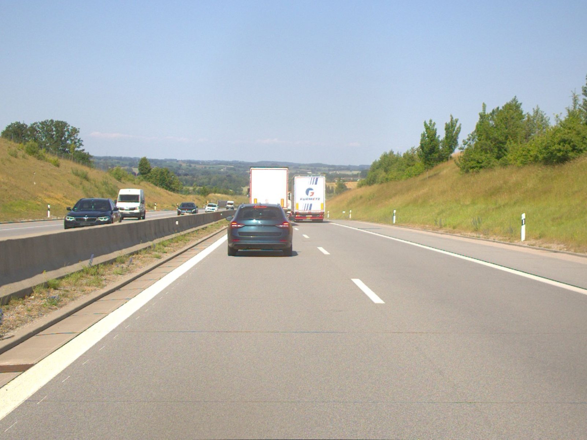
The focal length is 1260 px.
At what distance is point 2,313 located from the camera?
51.8 feet

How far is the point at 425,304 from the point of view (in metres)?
18.7

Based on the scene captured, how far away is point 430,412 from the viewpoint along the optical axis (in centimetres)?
909

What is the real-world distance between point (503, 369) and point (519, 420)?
2659 millimetres

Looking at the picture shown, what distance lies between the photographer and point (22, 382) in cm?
1036

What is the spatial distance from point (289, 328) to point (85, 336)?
2.44 meters

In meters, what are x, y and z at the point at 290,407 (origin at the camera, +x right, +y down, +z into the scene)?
(-0.03, 1.38, 9.32)

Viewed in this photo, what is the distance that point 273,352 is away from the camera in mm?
12550

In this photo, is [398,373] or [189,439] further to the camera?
[398,373]

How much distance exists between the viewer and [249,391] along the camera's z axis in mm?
10028

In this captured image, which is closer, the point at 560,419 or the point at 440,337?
the point at 560,419

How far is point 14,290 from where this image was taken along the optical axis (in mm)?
17061

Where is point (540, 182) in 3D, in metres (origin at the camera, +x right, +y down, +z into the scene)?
(14.07, -2.14, 71.50)

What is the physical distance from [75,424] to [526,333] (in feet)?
24.2

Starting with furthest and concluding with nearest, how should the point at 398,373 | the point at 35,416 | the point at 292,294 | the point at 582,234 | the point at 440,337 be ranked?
the point at 582,234 → the point at 292,294 → the point at 440,337 → the point at 398,373 → the point at 35,416

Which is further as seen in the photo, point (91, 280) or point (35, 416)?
point (91, 280)

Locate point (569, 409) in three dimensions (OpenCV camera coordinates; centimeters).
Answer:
(205, 140, 933)

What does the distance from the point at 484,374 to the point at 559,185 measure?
183ft

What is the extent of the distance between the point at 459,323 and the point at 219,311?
338 centimetres

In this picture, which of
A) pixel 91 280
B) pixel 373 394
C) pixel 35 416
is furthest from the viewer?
pixel 91 280

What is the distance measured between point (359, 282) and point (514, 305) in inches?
205

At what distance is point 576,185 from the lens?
2517 inches

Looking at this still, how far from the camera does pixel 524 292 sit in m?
21.3
